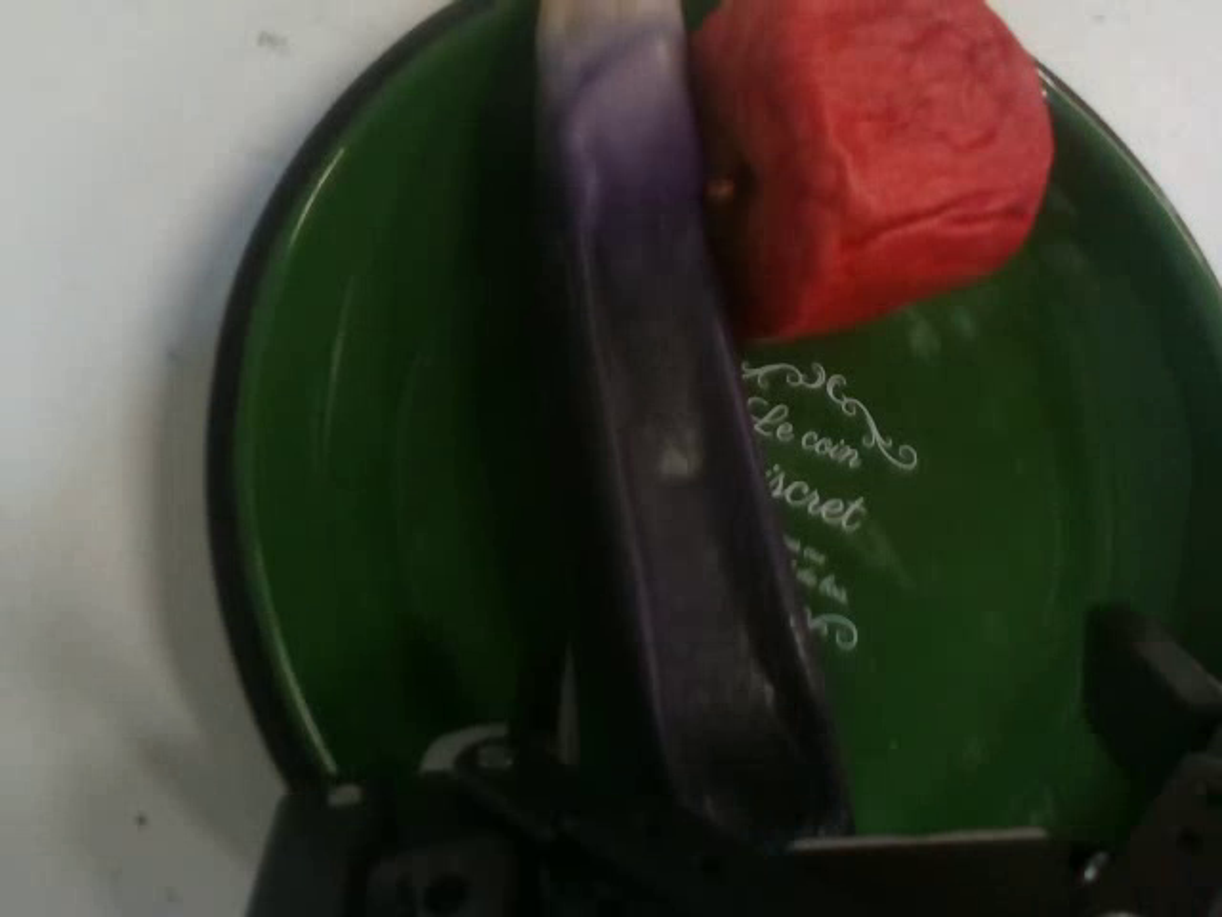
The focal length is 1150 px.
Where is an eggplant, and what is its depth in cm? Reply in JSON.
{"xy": [657, 497], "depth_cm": 18.3}
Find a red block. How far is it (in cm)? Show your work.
Pixel: (867, 153)
Edge pixels: (717, 176), (1050, 122)
Apparent size = √((1050 − 717)² + (176 − 122)²) = 337 px
True size ≈ 6.3 cm
Distance = focal length × true size / apparent size = 1150 × 6.3 / 337 = 21.5 cm
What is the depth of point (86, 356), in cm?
21.8
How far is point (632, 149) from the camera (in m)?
0.208
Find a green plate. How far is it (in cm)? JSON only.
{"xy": [365, 497], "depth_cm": 21.9}
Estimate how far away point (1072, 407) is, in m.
0.284
